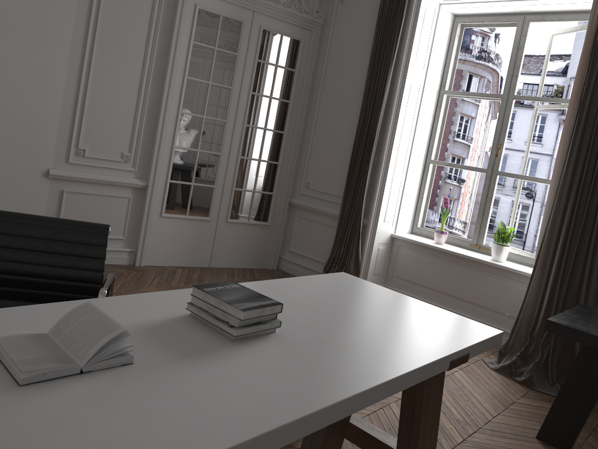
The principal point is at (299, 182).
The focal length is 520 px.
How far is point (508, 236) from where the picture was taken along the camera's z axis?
4633mm

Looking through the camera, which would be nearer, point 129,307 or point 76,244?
point 129,307

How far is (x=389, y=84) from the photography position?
490cm

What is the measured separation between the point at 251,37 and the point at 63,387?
441 centimetres

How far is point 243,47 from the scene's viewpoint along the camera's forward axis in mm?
5139

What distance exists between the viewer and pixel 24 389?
45.0 inches

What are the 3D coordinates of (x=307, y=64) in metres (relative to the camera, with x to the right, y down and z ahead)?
(0.09, -1.27, 5.55)

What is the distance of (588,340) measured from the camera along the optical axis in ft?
8.28

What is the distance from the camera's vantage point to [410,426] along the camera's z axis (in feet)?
6.67

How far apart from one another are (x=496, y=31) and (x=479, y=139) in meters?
1.65

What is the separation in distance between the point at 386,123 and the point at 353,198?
0.81 m

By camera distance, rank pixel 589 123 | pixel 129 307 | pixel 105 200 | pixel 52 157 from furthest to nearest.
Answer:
pixel 105 200 > pixel 52 157 > pixel 589 123 > pixel 129 307

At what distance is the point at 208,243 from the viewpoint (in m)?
5.27

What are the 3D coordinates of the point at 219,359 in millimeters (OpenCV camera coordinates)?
(-228, 506, 1478)

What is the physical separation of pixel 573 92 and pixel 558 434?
7.82 ft

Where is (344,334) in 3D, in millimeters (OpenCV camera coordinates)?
(166, 551, 1871)

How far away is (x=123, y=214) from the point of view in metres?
4.81

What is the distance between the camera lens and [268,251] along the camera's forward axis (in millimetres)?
5674

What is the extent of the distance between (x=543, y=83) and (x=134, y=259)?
173 inches

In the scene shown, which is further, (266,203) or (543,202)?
(543,202)

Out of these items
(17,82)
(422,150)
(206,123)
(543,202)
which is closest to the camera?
(17,82)

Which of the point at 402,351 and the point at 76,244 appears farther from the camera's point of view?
the point at 76,244

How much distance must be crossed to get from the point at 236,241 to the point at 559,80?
17.0ft
